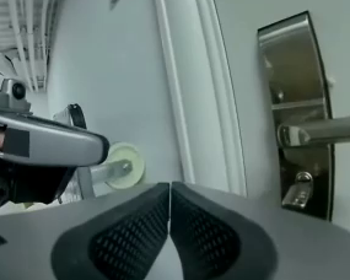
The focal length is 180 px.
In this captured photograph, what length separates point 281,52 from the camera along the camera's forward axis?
0.616ft

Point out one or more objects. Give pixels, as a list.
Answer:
- key (297,193)

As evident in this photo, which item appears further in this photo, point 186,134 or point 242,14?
point 186,134

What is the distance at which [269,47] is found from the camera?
0.647ft

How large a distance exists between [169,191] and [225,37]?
0.795 feet

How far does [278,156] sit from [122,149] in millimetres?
368

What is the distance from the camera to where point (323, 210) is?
0.648 feet

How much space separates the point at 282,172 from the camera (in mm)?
230

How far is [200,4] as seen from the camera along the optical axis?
25.1 cm

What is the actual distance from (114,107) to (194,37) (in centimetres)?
43.2

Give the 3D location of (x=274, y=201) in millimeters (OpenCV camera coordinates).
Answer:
(144, 96, 261)

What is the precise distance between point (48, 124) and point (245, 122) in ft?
0.806

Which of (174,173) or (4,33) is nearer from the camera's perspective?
(174,173)

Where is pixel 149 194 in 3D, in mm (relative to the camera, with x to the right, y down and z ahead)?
(-13, 29, 100)

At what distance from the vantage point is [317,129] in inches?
5.60

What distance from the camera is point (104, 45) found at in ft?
2.008

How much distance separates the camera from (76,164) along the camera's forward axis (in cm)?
13.7

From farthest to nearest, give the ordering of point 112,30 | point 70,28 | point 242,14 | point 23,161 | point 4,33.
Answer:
1. point 4,33
2. point 70,28
3. point 112,30
4. point 242,14
5. point 23,161
